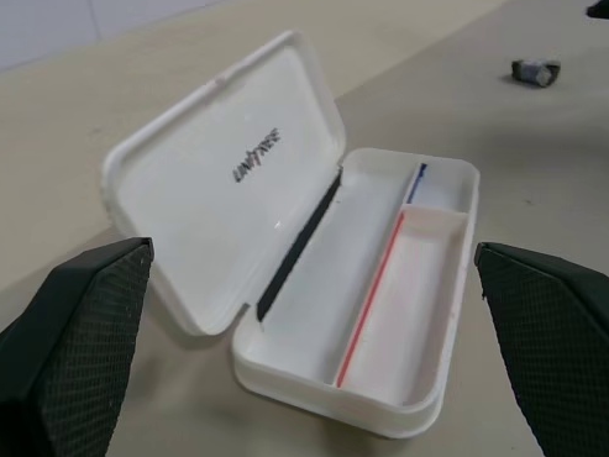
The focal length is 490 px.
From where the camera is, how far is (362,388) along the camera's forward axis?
0.614 feet

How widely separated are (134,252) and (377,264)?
0.164 metres

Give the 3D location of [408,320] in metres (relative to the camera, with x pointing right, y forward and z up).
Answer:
(0.045, 0.212, -0.040)

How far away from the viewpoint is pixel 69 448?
6.3 centimetres

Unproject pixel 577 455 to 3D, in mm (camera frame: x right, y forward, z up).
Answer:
(40, 72, -33)

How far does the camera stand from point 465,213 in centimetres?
25.3

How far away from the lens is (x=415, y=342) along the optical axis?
204mm

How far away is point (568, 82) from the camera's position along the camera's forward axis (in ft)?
1.411

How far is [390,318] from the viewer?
0.699 ft

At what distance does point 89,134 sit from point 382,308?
290mm

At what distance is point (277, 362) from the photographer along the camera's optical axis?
7.76 inches

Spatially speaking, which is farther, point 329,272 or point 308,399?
point 329,272

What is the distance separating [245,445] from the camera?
172 millimetres

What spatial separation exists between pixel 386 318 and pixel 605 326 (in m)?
0.148

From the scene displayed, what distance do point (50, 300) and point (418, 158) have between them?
0.835 ft

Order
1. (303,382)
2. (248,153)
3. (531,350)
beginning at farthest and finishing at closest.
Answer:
1. (248,153)
2. (303,382)
3. (531,350)

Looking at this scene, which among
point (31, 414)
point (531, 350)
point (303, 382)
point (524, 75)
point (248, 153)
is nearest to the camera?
point (31, 414)

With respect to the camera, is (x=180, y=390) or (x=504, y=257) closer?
(x=504, y=257)

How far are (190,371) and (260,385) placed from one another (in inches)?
1.25

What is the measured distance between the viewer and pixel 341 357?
197 millimetres

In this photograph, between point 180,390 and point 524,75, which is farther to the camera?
point 524,75

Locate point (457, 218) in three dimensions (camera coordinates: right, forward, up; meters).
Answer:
(0.077, 0.248, 0.005)
